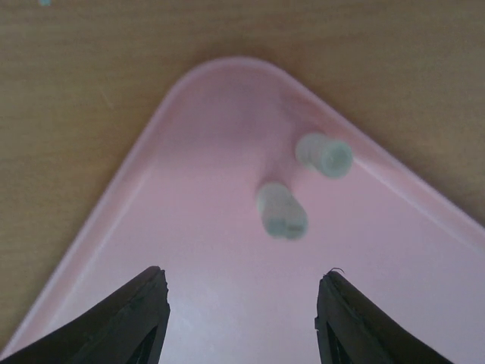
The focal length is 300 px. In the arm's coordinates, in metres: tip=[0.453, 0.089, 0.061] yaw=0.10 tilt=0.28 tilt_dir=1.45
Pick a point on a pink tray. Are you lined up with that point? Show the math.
Pink tray: at (176, 210)
Going straight down, the gripper lands at: (240, 236)
Gap right in the picture ~ -0.030 m
Gap up in the picture ~ 0.013 m
Picture right, in the arm's axes = (cos(yaw), sin(yaw)) = (cos(0.10), sin(0.10)) = (0.995, 0.100)
Picture up, in the arm's axes = (-sin(yaw), cos(yaw)) = (-0.100, 0.995)
Move = gap right * picture right + gap up * picture up = -0.030 * (0.995, 0.100) + 0.013 * (-0.100, 0.995) = (-0.031, 0.010) m
New position = tip + move = (0.453, 0.089) + (-0.031, 0.010) = (0.422, 0.099) m
Distance to move = sqrt((-0.031)**2 + 0.010**2) = 0.033 m
Lined up (within 0.02 m)? 0.033 >= 0.02, so no
